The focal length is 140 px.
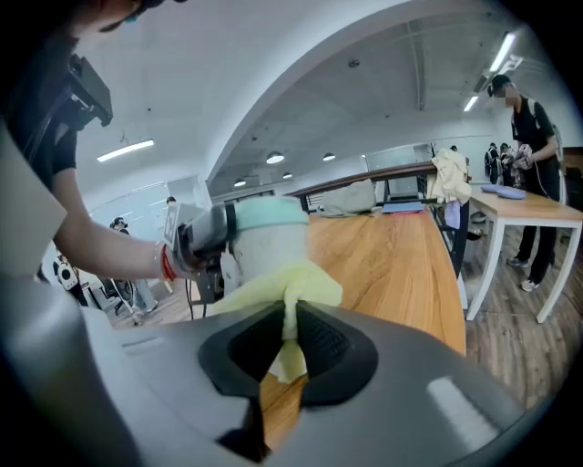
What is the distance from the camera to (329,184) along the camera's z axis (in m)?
1.059

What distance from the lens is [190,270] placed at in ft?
0.477

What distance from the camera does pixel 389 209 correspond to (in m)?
0.642

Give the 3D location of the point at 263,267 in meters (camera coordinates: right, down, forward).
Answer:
(-0.023, 0.028, 0.108)

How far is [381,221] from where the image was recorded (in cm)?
55.6

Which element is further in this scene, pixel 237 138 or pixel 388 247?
pixel 237 138

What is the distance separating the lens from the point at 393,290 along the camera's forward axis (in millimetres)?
203

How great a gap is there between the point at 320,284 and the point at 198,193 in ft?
14.790

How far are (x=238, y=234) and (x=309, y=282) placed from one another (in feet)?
0.240

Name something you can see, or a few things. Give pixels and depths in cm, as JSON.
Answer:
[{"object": "yellow cloth", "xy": [279, 290], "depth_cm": 10.9}]

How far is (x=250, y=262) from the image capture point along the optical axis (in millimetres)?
111

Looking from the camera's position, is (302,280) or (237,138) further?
(237,138)

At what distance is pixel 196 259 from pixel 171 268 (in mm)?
68

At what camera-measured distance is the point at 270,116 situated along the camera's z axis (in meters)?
2.952

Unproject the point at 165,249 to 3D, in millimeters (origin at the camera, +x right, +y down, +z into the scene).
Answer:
(-196, 25, 167)

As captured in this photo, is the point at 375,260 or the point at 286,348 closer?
the point at 286,348

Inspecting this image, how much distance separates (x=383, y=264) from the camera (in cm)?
28.1

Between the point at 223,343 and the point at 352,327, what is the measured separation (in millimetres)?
64
